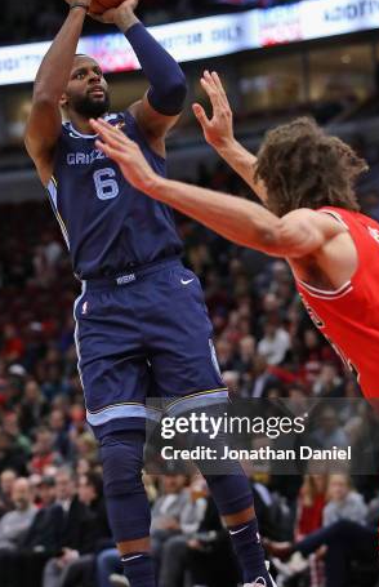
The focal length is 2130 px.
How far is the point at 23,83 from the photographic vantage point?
144 feet

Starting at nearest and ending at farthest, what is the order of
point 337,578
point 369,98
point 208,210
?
point 208,210
point 337,578
point 369,98

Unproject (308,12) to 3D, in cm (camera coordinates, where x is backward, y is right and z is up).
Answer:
(-4054, 227, 534)

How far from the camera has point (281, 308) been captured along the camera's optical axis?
27.6 meters

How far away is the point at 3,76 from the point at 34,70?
2.44 feet

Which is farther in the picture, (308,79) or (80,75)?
(308,79)

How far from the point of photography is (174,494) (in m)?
19.9

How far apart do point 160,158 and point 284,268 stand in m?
19.7

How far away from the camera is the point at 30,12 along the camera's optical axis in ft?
159

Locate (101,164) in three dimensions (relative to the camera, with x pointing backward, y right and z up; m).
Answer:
(-9.25, -0.38, 0.56)

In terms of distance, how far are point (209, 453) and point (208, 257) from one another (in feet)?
81.3

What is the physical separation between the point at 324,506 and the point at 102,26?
2664 cm

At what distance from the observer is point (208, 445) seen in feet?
29.7

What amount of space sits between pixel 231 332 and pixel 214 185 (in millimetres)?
13020

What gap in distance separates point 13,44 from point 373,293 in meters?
37.3

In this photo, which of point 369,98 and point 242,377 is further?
point 369,98

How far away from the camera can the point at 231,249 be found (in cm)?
3491

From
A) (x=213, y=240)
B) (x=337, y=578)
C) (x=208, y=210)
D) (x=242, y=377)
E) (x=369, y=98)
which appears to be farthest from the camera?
(x=369, y=98)

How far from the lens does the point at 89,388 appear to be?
29.7ft

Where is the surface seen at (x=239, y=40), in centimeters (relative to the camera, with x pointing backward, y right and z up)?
(-4160, 97, 493)

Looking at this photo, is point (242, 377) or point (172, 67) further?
point (242, 377)

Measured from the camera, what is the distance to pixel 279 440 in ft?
29.1

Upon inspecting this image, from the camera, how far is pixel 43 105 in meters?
9.08
